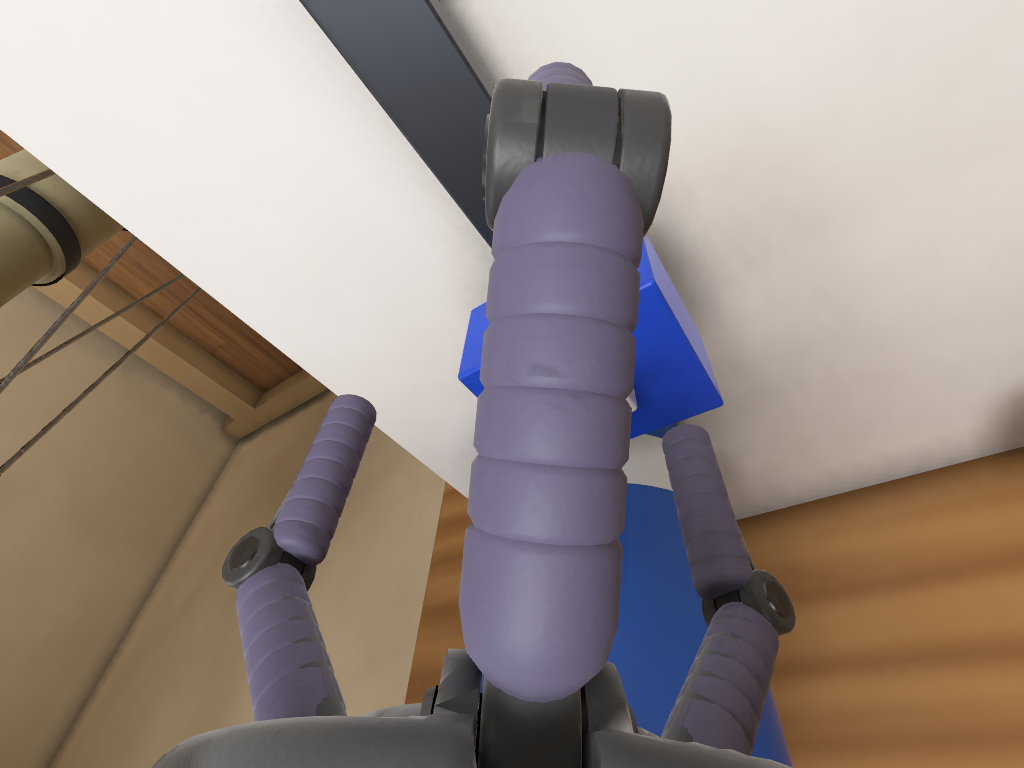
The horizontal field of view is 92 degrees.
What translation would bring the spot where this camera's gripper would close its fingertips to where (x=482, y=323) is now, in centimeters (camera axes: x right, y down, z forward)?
(-1.9, -2.0, 11.4)

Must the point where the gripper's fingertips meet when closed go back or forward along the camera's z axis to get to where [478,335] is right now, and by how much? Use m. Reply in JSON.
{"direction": "forward", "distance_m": 0.108}

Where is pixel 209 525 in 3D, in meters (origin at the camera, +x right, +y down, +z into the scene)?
(-0.911, 0.426, 1.488)

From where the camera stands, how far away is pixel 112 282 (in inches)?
57.37

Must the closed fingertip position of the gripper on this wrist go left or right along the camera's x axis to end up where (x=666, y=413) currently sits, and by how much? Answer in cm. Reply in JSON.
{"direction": "right", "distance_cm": 6.8}

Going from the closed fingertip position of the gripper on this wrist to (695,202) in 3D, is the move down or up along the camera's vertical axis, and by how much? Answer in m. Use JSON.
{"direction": "up", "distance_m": 0.082}

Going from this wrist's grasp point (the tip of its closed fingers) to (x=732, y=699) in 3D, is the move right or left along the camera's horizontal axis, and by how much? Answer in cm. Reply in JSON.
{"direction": "right", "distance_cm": 3.5}

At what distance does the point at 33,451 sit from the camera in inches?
52.28

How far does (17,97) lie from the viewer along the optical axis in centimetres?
23.3

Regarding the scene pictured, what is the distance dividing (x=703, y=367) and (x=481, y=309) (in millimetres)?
112

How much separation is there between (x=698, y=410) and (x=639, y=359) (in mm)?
44

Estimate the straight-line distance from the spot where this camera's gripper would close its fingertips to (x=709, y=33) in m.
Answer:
0.169

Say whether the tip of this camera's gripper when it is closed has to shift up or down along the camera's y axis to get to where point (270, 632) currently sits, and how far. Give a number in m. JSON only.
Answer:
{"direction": "down", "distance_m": 0.057}

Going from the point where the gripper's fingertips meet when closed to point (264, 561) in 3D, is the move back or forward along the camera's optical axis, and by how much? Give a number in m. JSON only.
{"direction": "back", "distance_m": 0.022}

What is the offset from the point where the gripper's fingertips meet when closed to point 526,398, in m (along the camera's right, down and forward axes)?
(-0.003, 0.011, -0.092)

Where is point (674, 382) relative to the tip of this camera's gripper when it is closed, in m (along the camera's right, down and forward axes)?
(0.068, 0.009, 0.088)

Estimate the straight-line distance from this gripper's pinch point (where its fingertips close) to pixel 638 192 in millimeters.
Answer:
88

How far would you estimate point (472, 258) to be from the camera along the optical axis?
279mm

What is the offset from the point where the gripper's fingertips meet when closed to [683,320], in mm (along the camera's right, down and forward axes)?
(71, -18, 87)

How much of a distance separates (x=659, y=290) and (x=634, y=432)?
81 millimetres
